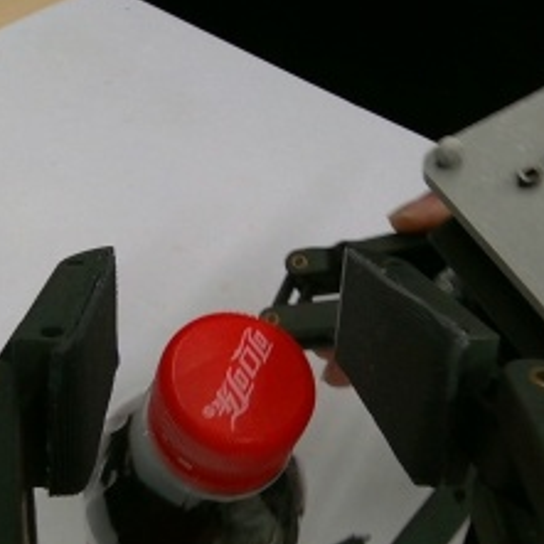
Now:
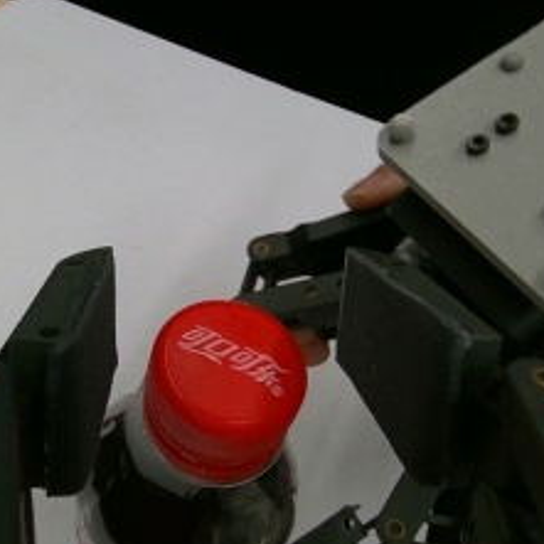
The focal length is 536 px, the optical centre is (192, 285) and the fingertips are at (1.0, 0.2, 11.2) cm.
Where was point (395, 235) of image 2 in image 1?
[435, 262]
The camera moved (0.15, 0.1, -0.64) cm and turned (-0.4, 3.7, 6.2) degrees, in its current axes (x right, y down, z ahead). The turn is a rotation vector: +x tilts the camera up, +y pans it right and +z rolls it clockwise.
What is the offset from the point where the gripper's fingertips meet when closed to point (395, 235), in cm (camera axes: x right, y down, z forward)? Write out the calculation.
Match in image 1: (435, 262)
Lens distortion: too large to triangulate
Depth by eye: about 17.7 cm
Right of the camera = (x - centre x) * depth / focal length = (395 - 192) * 17.7 / 536 = 6.7 cm
Down from the camera = (y - centre y) * depth / focal length = (235 - 285) * 17.7 / 536 = -1.7 cm
Offset = (right, down, depth) - fingertips = (6.7, -1.7, 17.7) - (1.0, 0.2, 11.2) = (5.7, -1.9, 6.5) cm
Between the fingers? no
